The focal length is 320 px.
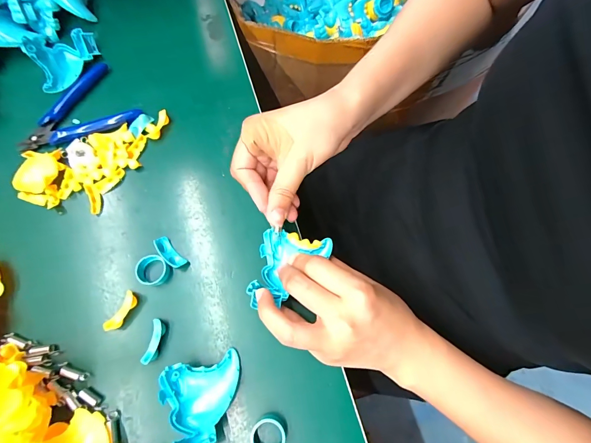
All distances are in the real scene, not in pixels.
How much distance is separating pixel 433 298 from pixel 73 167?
0.374m

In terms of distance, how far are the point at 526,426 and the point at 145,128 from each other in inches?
16.61

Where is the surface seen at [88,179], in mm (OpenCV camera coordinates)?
(-198, -40, 303)

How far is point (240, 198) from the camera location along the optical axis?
0.998 feet

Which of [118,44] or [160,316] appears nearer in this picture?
[160,316]

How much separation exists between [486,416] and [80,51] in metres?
0.524

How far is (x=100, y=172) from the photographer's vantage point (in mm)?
305

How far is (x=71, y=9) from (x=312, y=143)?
33.8 centimetres

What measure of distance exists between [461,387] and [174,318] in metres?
0.242

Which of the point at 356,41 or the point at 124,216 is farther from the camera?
the point at 356,41

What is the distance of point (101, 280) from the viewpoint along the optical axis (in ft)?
0.924

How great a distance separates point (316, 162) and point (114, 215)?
0.197 metres

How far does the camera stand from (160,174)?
12.28 inches

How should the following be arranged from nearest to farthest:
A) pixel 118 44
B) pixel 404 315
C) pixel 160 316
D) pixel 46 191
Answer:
1. pixel 404 315
2. pixel 160 316
3. pixel 46 191
4. pixel 118 44

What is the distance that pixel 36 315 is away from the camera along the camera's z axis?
0.905ft

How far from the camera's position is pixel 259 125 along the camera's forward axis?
0.822 ft

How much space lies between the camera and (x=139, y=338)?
26.6 cm

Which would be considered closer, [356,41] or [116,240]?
[116,240]

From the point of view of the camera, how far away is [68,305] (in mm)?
278

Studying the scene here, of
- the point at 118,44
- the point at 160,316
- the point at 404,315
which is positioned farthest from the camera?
the point at 118,44

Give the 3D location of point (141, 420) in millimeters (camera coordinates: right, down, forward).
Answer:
(-119, 154, 246)

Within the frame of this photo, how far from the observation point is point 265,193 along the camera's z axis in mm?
258

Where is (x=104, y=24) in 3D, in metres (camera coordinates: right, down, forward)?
(-0.226, -0.233, 0.376)
